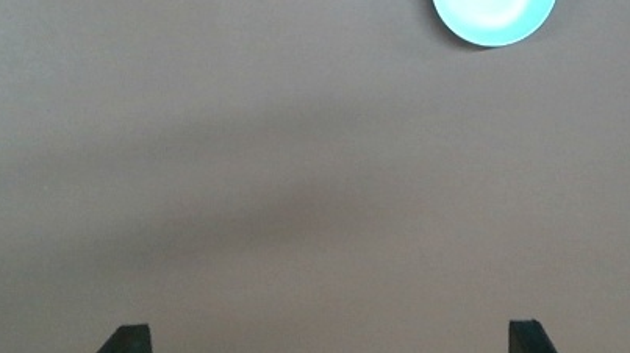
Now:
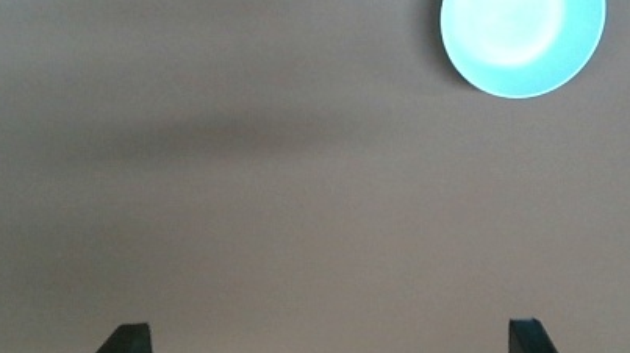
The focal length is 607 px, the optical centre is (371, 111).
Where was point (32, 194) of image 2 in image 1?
[140, 167]
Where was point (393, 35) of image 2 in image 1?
[400, 13]
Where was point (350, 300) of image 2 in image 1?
[393, 236]
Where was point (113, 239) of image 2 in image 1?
[202, 199]
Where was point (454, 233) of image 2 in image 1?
[470, 170]
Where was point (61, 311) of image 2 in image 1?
[165, 263]
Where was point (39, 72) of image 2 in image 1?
[142, 71]
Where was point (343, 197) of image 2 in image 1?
[377, 147]
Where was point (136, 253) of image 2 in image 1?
[220, 209]
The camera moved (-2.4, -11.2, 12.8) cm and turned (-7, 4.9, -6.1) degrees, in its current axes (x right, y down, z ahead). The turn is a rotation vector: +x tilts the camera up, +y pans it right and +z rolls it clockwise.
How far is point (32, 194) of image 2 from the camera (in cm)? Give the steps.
Same point in image 1: (140, 167)
Lens distortion: small
Without the rotation = (140, 167) rotated by (7, -4.9, 6.1) degrees = (78, 65)
Disparity in y = 65 - 194 = -129 px
Pixels from centre = 65 - 111 = -46 px
Depth = (focal length · move down - pixels from centre · move ahead) / disparity = (607 · (-11.2) - (-46) · 12.8) / (-129) = (-6798.4 - (-588.8)) / (-129) = -6209.6 / (-129) = 48.1 cm
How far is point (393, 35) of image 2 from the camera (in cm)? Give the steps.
Same point in image 1: (400, 13)
Lens distortion: small
Without the rotation = (400, 13) rotated by (7, -4.9, 6.1) degrees = (363, -64)
Disparity in y = -64 - 35 = -99 px
Pixels from centre = -64 - 111 = -175 px
Depth = (focal length · move down - pixels from centre · move ahead) / disparity = (607 · (-11.2) - (-175) · 12.8) / (-99) = (-6798.4 - (-2240)) / (-99) = -4558.4 / (-99) = 46.0 cm
